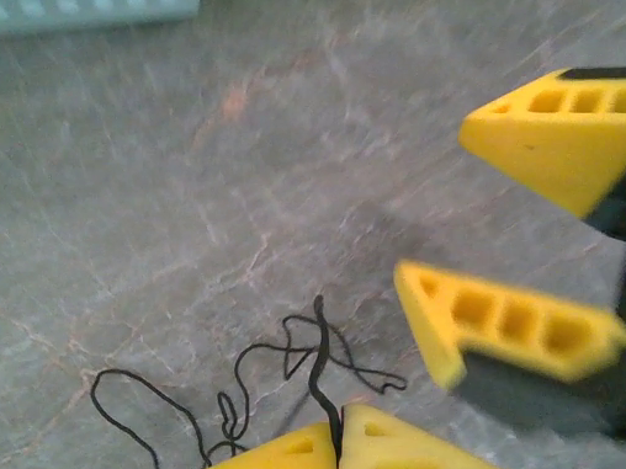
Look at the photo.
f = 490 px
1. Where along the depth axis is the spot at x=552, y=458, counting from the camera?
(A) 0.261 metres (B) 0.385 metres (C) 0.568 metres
A
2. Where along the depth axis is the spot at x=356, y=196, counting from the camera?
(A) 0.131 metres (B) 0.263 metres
B
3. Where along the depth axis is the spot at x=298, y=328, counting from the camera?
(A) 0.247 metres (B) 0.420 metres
A
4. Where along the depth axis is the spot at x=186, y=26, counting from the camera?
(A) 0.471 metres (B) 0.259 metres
B
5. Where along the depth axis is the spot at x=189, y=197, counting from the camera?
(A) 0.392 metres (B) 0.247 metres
B
